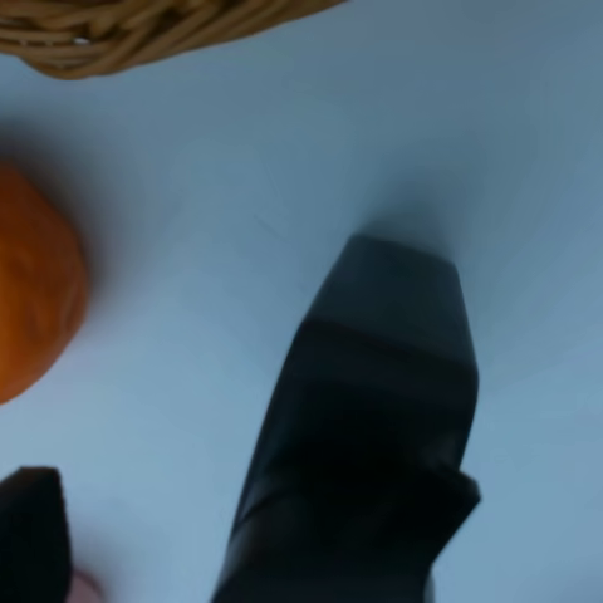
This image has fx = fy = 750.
The TCP must translate sideways to align with the light orange-brown wicker basket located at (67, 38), by 6.5cm to the left.
Along the gripper's pointing direction, the orange lies ahead of the fingertips by 7.9cm.
In the wrist camera image, pointing straight at the orange requires the gripper to move up.
Taken left-right from the claw, the orange is located 8.4cm to the left.
